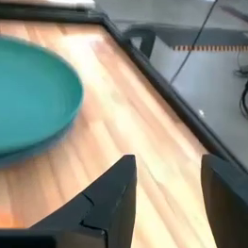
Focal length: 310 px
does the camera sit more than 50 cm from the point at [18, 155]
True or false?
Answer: False
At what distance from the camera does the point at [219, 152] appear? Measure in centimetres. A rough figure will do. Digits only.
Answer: 43
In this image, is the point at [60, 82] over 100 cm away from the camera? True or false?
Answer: False
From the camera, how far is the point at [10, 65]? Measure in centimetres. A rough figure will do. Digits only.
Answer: 47
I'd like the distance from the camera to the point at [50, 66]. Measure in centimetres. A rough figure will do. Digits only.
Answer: 47
